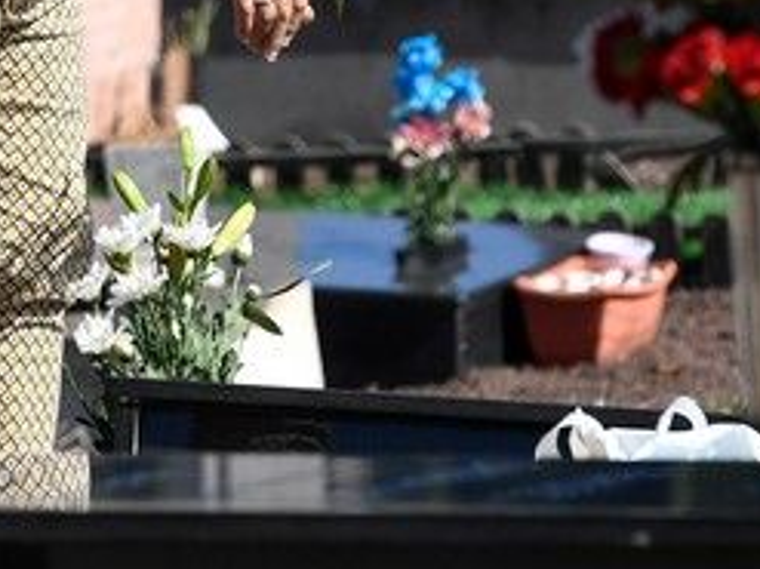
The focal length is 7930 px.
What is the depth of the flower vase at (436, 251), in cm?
1435.2
